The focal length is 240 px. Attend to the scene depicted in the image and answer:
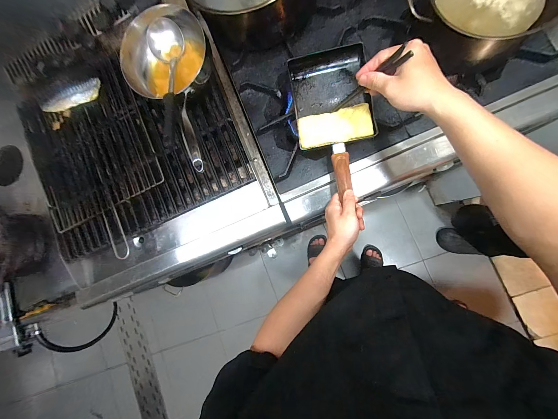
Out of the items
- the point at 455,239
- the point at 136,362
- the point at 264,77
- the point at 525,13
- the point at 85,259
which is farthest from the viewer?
the point at 136,362

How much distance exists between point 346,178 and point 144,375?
1.745 metres

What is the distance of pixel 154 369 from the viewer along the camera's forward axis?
1.470m

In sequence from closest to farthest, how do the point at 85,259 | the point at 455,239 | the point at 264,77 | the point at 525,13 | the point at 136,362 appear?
the point at 525,13, the point at 264,77, the point at 85,259, the point at 455,239, the point at 136,362

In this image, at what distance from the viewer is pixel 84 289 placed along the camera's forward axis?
2.186 feet

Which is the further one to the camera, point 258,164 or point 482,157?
point 258,164

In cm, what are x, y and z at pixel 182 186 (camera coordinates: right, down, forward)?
(-23.8, -5.7, 59.2)

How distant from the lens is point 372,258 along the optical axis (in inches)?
49.47

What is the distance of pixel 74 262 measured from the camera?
637 mm

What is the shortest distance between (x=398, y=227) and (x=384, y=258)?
0.600ft

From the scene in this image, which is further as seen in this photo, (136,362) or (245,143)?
(136,362)

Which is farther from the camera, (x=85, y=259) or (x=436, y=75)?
(x=85, y=259)

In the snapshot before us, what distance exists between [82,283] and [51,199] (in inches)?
9.49

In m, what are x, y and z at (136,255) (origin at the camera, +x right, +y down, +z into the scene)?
(-0.380, 0.123, 0.639)

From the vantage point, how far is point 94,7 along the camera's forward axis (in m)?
0.638

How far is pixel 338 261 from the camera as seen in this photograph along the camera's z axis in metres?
0.427

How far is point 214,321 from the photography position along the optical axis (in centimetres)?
149.5

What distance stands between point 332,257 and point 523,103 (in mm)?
510

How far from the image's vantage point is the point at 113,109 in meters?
0.611

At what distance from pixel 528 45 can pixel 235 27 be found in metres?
0.589

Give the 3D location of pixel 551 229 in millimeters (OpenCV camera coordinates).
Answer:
(284, 20, 248)

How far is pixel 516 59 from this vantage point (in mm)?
466

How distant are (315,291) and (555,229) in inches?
11.81
